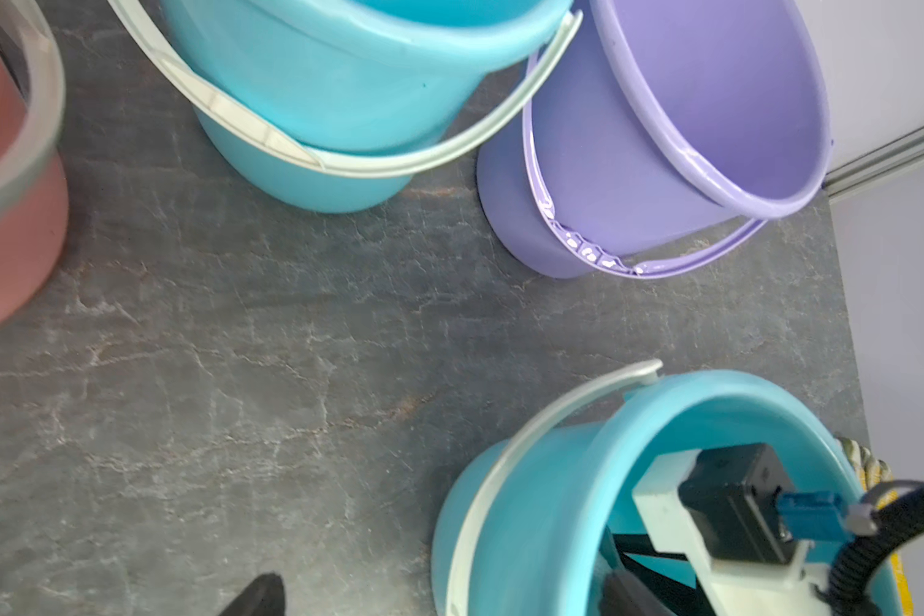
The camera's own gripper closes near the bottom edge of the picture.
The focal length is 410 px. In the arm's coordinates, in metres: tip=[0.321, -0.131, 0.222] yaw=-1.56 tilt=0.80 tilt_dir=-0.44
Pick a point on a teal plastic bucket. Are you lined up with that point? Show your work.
Teal plastic bucket: at (325, 87)
Where the gripper would land if it went straight down: (306, 511)
Error right in the image ≈ -0.024 m (measured parallel to the ground, though from here the point appears right of the landing spot)
Error up in the image ≈ 0.177 m
Image right, in the arm's axes = (cos(yaw), sin(yaw)) = (cos(-1.56), sin(-1.56)) = (0.011, -1.000)
Image up, in the arm's axes = (-sin(yaw), cos(yaw)) = (1.000, 0.011)
Move = error right × image right + error up × image up = -0.024 × (0.011, -1.000) + 0.177 × (1.000, 0.011) = (0.177, 0.026) m
New position = tip + move = (0.321, -0.131) + (0.177, 0.026) = (0.498, -0.105) m
Distance to move = √(0.177² + 0.026²) = 0.179 m
Lined up (within 0.02 m)? 0.179 ≥ 0.02, so no
